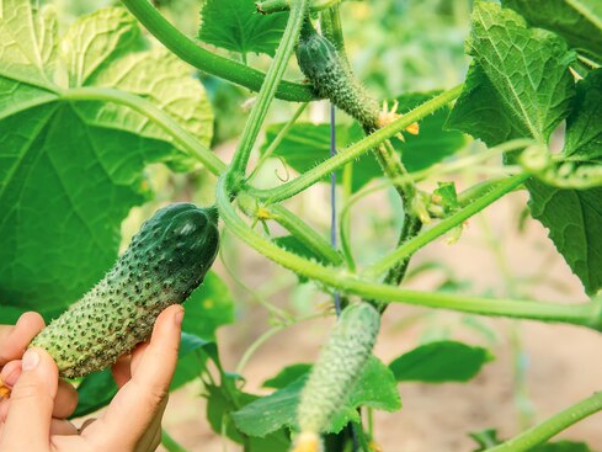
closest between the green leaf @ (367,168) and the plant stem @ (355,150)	the plant stem
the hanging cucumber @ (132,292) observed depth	52.6 cm
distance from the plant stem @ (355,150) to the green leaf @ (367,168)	18.5 cm
